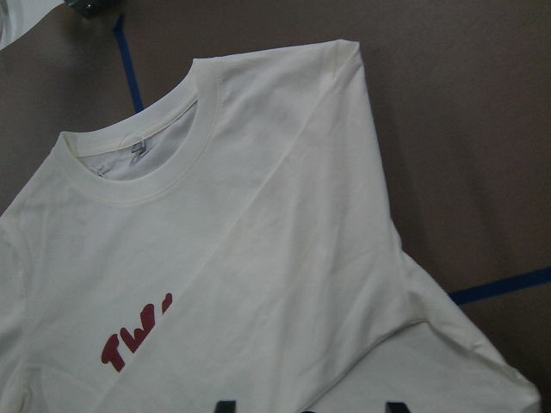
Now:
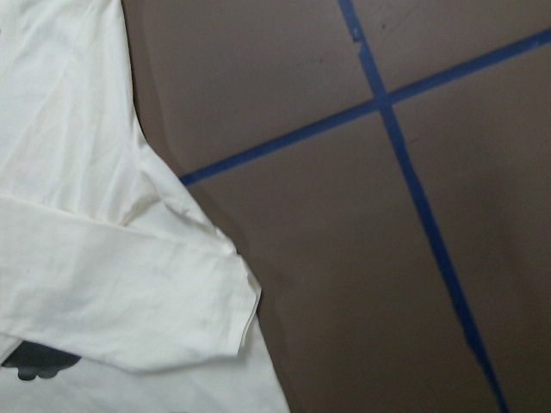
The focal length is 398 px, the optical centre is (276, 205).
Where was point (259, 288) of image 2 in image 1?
out of view
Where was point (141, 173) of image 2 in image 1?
[409, 294]
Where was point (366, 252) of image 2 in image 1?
out of view
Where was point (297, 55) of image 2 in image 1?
out of view
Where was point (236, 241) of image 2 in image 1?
[540, 386]
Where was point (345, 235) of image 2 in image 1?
out of view
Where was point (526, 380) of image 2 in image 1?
out of view
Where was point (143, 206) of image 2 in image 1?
[405, 330]
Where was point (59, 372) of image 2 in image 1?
out of view
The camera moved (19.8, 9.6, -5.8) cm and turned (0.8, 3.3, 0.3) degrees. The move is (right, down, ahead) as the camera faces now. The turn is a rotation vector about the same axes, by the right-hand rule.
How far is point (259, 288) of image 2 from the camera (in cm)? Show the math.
In image 1: out of view, so can't triangulate
Estimated depth ≈ 32.6 cm
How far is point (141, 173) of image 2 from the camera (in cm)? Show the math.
In image 1: (409, 294)
Lens distortion: small
Without the rotation = (409, 294) rotated by (-0.8, -3.3, -0.3) degrees = (385, 298)
Shift in x = 385 - 141 = 244 px
Pixels from centre = 385 - 276 = 109 px
Depth = (focal length × move right - pixels from centre × move ahead) / shift = (398 × 19.8 - 109 × (-5.8)) / 244 = (7880.4 - (-632.2)) / 244 = 8512.6 / 244 = 34.9 cm
